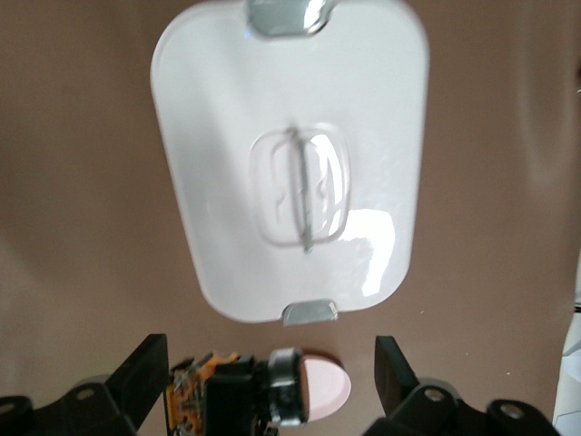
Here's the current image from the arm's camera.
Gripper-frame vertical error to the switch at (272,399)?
Down: 1.5 in

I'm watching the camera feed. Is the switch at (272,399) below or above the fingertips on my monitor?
Below

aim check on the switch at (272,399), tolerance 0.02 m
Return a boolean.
False

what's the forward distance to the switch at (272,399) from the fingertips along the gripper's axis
~1.1 in

